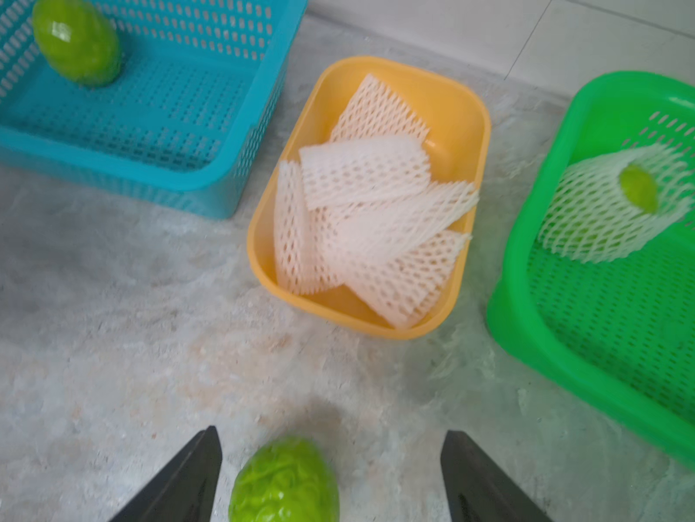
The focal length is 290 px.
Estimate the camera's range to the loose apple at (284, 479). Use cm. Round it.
17
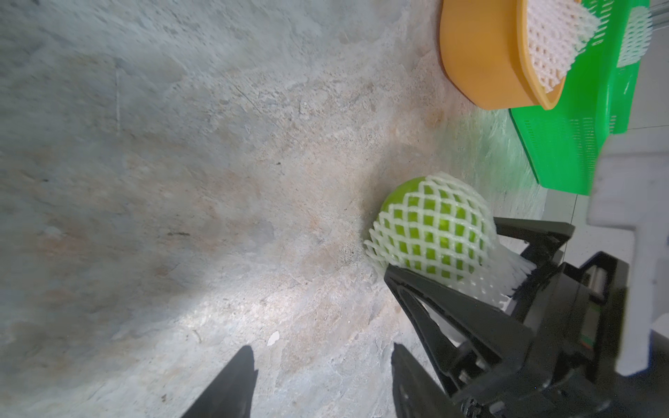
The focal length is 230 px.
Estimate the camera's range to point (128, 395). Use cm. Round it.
10
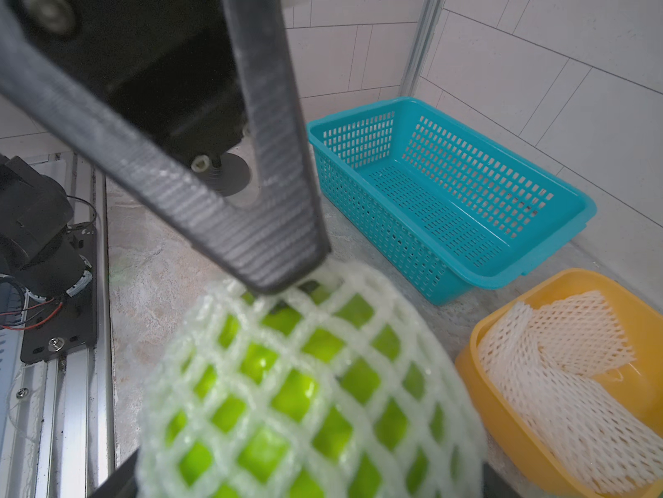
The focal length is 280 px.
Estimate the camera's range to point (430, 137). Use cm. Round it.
55
